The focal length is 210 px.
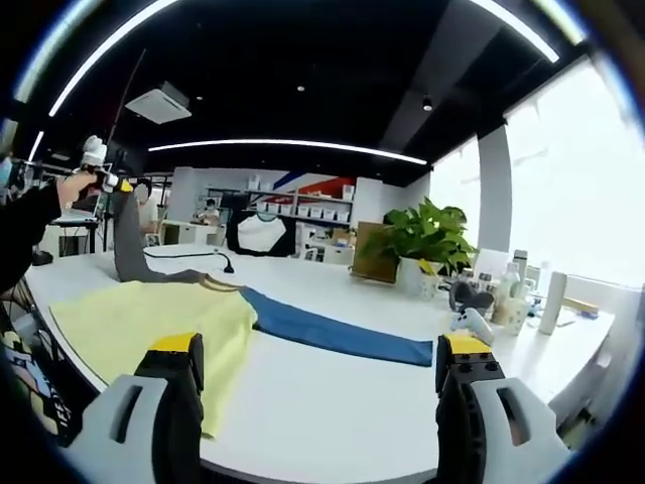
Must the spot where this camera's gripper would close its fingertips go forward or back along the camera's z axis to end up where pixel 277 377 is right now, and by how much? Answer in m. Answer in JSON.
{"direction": "forward", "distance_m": 0.087}

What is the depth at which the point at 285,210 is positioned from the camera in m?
5.395

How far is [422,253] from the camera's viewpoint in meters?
0.704

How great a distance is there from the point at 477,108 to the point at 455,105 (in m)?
0.320

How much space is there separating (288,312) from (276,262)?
2.056 feet

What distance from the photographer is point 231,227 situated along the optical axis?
1.319 metres

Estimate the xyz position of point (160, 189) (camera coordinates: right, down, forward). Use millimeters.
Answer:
(-5183, -1691, 5331)

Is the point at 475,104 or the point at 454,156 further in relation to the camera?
the point at 454,156

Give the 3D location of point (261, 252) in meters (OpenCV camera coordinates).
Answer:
(-0.342, 0.067, 1.205)

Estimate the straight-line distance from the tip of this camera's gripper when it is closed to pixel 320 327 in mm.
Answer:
269

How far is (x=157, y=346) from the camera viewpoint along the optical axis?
0.072 metres

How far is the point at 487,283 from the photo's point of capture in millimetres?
546

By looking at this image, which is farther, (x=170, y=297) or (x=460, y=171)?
(x=460, y=171)

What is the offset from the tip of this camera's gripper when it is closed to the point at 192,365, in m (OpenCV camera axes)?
(-0.070, 0.002, -0.055)

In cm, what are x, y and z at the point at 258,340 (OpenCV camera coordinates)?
(-9.7, 15.5, 29.8)

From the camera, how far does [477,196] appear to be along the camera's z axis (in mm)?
2358

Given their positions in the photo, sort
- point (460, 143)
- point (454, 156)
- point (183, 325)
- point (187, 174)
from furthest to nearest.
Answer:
point (187, 174), point (454, 156), point (460, 143), point (183, 325)

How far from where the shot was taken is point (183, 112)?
93.02 inches

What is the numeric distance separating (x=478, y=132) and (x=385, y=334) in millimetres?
3266

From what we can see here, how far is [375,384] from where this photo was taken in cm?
21.8

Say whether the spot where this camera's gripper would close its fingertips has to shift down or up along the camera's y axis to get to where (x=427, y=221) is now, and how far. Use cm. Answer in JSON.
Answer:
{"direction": "up", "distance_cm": 12.4}

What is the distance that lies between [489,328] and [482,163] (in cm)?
287.6

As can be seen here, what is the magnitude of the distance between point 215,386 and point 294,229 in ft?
3.937

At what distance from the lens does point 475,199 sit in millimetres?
2409

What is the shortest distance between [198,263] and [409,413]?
31.47 inches

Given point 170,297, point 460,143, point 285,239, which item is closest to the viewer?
point 170,297
